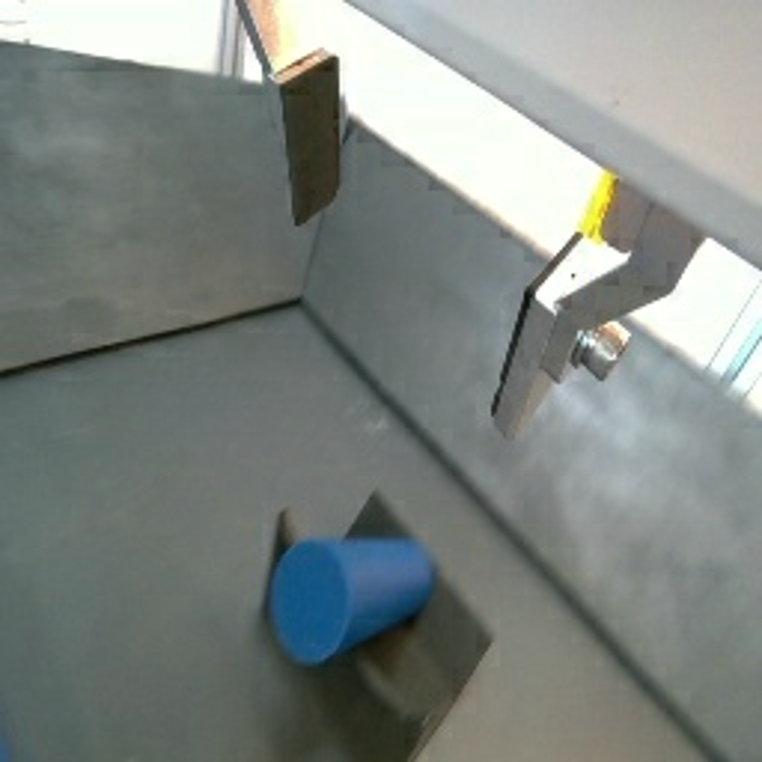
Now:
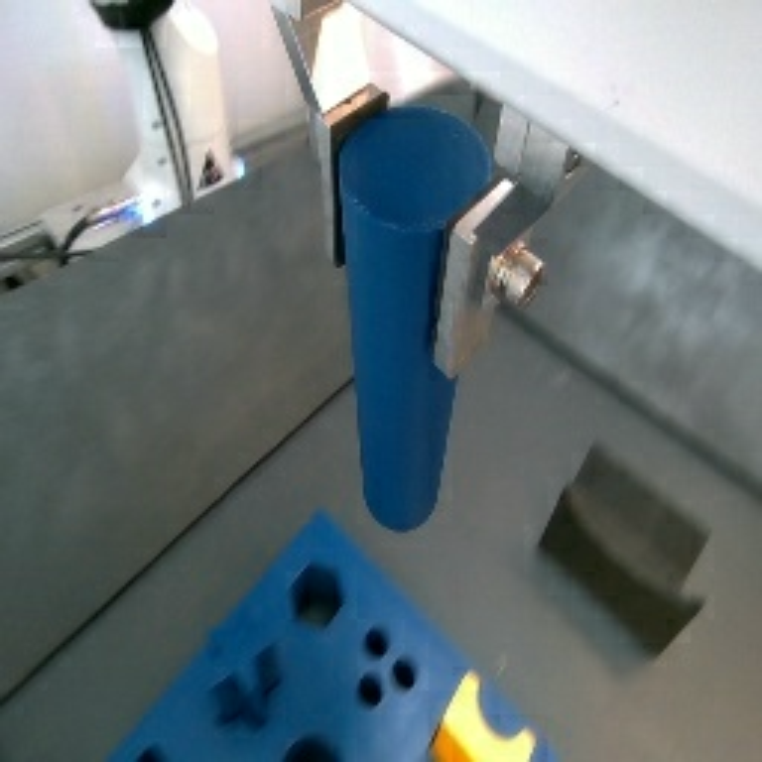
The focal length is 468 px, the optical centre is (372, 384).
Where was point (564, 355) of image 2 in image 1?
[388, 404]
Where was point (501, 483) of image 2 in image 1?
[244, 514]
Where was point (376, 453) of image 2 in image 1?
moved
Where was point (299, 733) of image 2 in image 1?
out of view
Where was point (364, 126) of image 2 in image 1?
moved
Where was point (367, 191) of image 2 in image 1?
moved
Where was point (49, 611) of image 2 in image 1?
out of view
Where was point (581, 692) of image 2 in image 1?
out of view
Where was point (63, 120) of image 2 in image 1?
out of view
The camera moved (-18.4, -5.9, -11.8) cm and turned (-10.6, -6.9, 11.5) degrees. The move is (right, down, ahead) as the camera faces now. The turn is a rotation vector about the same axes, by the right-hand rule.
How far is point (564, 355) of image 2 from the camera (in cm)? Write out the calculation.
Same point in image 1: (388, 404)
Lens distortion: small
Corrected for the turn = (388, 404) rotated by (10.6, 6.9, -11.5) degrees = (440, 308)
Disparity in x = 440 - 564 = -124 px
Pixels from centre = 440 - 372 = 68 px
Depth = (focal length * move right - pixels from centre * move ahead) / disparity = (468 * (-18.4) - 68 * (-11.8)) / (-124) = (-8611.2 - (-802.4)) / (-124) = -7808.8 / (-124) = 63.0 cm
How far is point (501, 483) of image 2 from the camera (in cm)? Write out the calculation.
Same point in image 1: (244, 514)
Lens distortion: small, but non-square pixels can throw off triangulation
Estimated depth ≈ 50.3 cm
